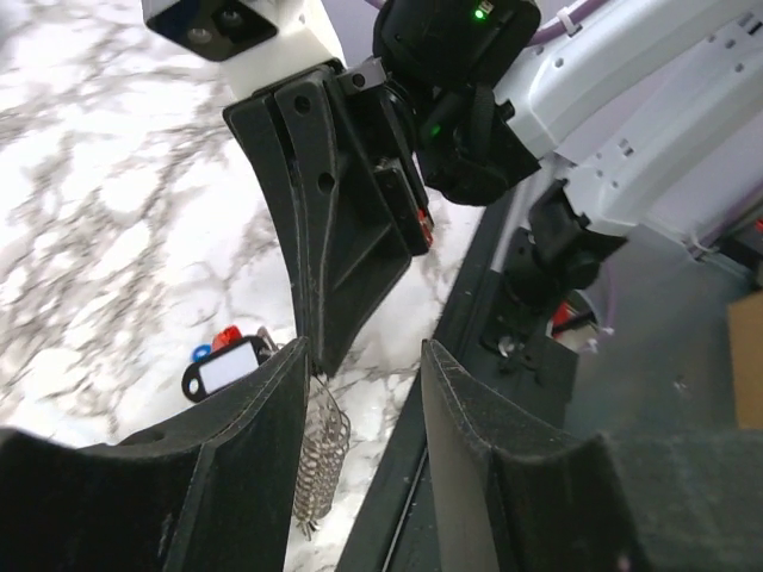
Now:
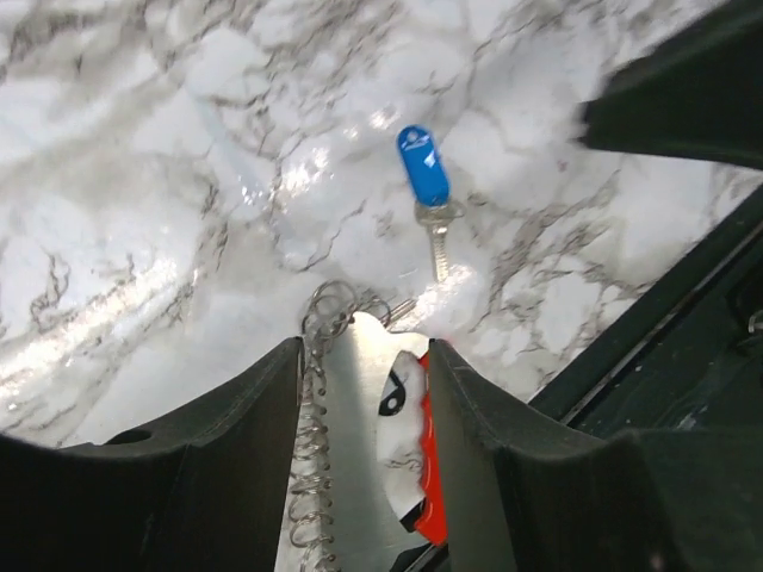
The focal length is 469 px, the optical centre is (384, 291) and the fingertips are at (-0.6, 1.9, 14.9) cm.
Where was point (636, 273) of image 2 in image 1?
[404, 359]
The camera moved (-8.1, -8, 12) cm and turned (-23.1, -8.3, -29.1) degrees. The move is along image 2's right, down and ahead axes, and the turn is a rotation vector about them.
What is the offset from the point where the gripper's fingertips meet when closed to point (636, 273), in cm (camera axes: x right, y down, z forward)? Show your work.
Match in image 1: (404, 359)
Lens distortion: small
Corrected for the turn = (404, 359) rotated by (23.1, 8.3, 29.1) degrees = (484, 193)
Shift in x = 484 - 636 = -152 px
Pixels from centre = 484 - 384 = 100 px
Depth = (focal length × move right - pixels from centre × move ahead) / shift = (469 × (-8.1) - 100 × 12) / (-152) = (-3798.9 - 1200) / (-152) = -4998.9 / (-152) = 32.9 cm
Right of the camera = (x - centre x) × depth / focal length = (636 - 384) × 32.9 / 469 = 17.7 cm
Down from the camera = (y - centre y) × depth / focal length = (273 - 291) × 32.9 / 469 = -1.3 cm
Offset = (right, down, depth) - fingertips = (17.7, -1.3, 32.9) - (-0.6, 1.9, 14.9) = (18.3, -3.2, 18.0) cm
Between the fingers? no
